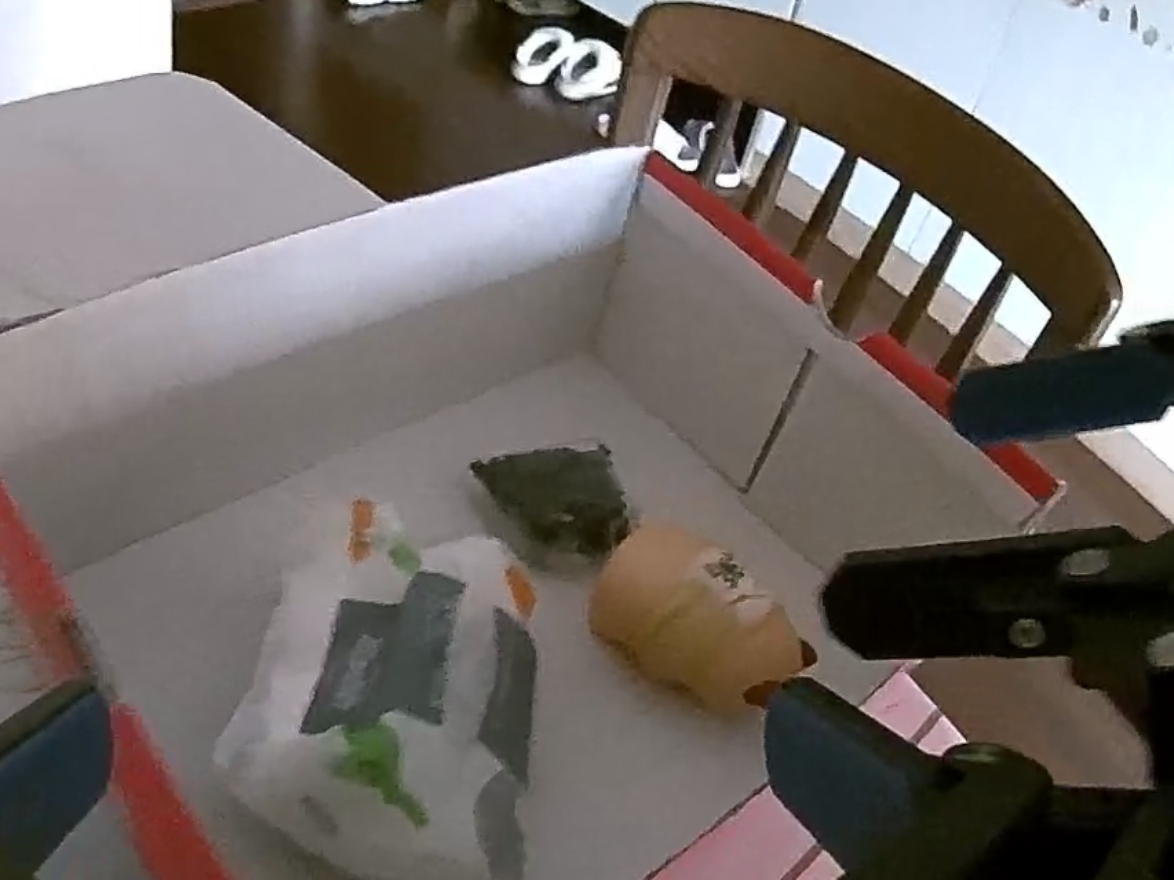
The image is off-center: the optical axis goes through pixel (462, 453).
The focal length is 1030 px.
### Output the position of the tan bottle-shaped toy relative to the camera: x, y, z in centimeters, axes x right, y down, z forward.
(8.0, 5.5, 31.9)

